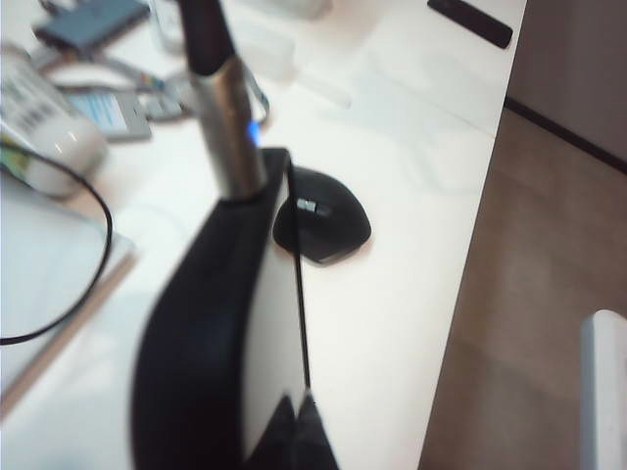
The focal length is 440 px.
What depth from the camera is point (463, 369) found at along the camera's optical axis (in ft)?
4.252

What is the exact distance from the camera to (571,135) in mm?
2223

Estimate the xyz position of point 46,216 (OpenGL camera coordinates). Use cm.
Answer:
(-20.5, 1.4, -33.3)

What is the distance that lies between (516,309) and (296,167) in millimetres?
1308

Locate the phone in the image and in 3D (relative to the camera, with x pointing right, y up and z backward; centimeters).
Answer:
[471, 22], at (27.2, 38.9, -81.3)

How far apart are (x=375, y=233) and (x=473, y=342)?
1054mm

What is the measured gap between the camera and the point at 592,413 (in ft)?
1.388

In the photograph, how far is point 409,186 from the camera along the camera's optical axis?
19.98 inches

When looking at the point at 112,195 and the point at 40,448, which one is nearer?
the point at 40,448

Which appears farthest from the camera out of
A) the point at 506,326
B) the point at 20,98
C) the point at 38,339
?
the point at 506,326

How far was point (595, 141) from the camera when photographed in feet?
7.237

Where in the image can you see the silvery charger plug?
(230,137)

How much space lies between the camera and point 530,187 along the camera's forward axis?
1.941 m

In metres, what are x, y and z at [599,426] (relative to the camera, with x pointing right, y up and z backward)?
(0.254, -0.175, -0.409)

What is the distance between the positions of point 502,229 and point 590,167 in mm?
860

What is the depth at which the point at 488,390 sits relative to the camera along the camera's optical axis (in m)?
1.283

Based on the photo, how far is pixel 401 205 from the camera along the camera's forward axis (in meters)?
0.486

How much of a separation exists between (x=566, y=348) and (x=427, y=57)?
120.3 cm

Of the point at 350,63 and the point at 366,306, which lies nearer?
the point at 366,306
